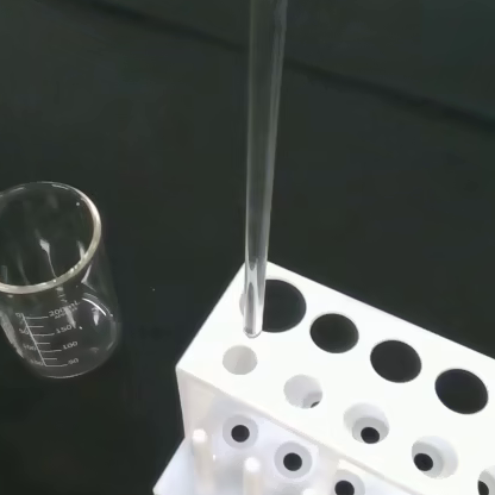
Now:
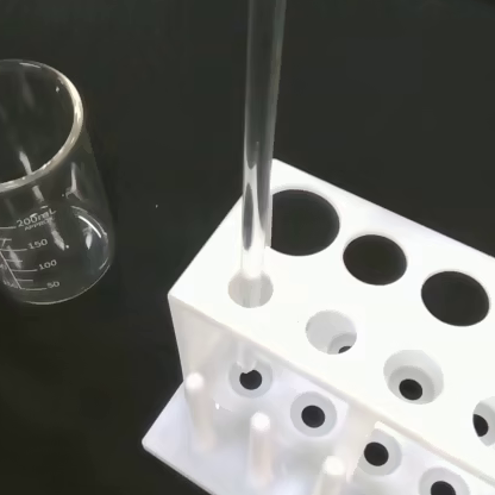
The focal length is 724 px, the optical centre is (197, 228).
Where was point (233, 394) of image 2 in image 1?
[227, 446]
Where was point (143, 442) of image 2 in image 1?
[154, 490]
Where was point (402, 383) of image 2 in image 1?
[363, 430]
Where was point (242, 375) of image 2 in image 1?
[232, 430]
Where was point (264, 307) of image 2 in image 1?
[251, 374]
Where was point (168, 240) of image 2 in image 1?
[165, 319]
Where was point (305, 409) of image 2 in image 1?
[286, 456]
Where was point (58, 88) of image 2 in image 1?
[78, 204]
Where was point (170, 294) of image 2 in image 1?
[178, 367]
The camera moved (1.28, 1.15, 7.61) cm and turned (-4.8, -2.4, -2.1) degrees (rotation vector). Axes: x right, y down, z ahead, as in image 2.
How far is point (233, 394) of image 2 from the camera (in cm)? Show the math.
Same point in image 1: (227, 446)
Lens distortion: small
Corrected for the turn = (227, 446) rotated by (4.8, 2.4, 2.1) degrees = (250, 383)
Shift in x = 250 - 233 = 17 px
Pixels from centre = 250 - 197 = 53 px
Depth = (focal length * move right - pixels from centre * move ahead) / shift = (724 * 1.28 - 53 * 7.61) / 17 = (926.72 - 403.33) / 17 = 523.39 / 17 = 30.8 cm
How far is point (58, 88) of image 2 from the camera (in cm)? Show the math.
Same point in image 1: (78, 204)
Lens distortion: small
Corrected for the turn = (78, 204) rotated by (4.8, 2.4, 2.1) degrees = (110, 139)
Shift in x = 110 - 58 = 52 px
Pixels from centre = 110 - 197 = -87 px
Depth = (focal length * move right - pixels from centre * move ahead) / shift = (724 * 1.28 - (-87) * 7.61) / 52 = (926.72 - (-662.07)) / 52 = 1588.79 / 52 = 30.6 cm
